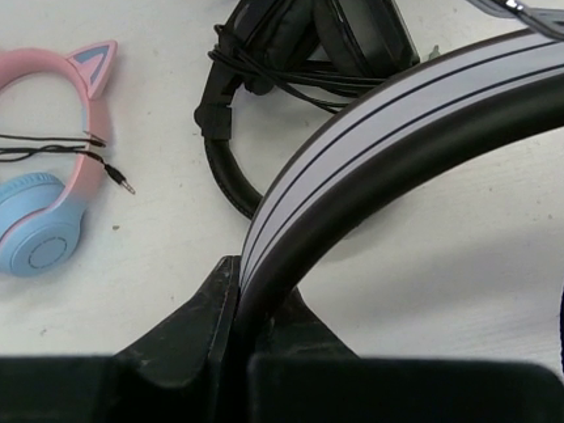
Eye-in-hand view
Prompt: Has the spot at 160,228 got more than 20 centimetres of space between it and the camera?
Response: yes

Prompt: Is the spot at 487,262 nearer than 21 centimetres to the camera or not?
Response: no

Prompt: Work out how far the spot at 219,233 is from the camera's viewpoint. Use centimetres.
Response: about 41 centimetres

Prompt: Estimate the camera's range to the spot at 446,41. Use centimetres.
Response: about 37 centimetres

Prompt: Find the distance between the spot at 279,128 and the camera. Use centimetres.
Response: about 40 centimetres

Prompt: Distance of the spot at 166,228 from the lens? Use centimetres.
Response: about 43 centimetres

